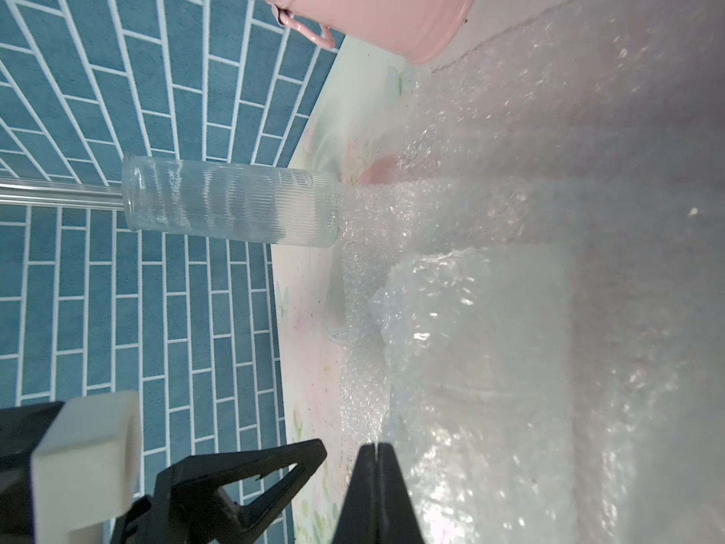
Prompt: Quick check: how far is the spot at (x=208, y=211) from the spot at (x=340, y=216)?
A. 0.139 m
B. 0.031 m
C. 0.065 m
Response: A

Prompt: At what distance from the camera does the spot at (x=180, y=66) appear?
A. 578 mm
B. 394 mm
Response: B

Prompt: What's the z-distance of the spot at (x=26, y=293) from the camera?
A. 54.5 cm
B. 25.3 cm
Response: A

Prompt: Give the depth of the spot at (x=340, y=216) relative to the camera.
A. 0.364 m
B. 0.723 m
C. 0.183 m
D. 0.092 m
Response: A

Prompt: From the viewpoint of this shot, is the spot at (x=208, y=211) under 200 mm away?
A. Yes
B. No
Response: B

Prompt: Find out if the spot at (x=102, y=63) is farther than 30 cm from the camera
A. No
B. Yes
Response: B

